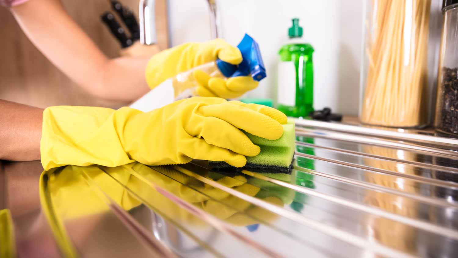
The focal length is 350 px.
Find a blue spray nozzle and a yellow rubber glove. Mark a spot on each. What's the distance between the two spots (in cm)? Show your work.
Blue spray nozzle: pixel (247, 62), depth: about 48.3 cm
Yellow rubber glove: pixel (156, 134), depth: about 36.2 cm
Difference in the image plane: about 13.9 cm
Depth difference = 48.3 - 36.2 = 12.1 cm
Total distance = sqrt(difference in the image plane^2 + depth difference^2) = sqrt(13.9^2 + 12.1^2) = 18.4 cm
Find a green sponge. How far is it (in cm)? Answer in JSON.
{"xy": [269, 152], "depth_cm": 35.6}
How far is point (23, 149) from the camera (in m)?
0.399
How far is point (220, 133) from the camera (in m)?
0.332
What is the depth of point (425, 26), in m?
0.463
